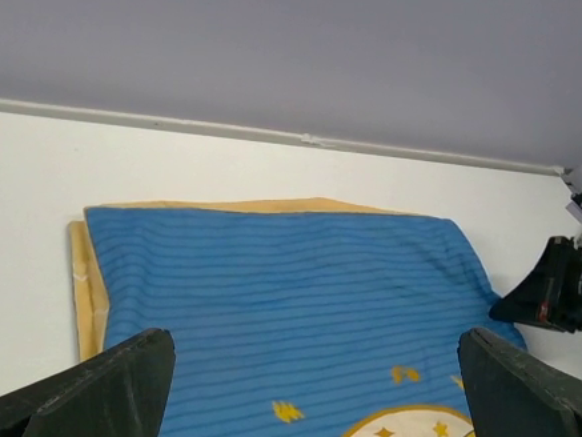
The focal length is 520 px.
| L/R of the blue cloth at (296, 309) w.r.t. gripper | Left. |
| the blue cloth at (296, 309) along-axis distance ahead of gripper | 22.4 centimeters. |
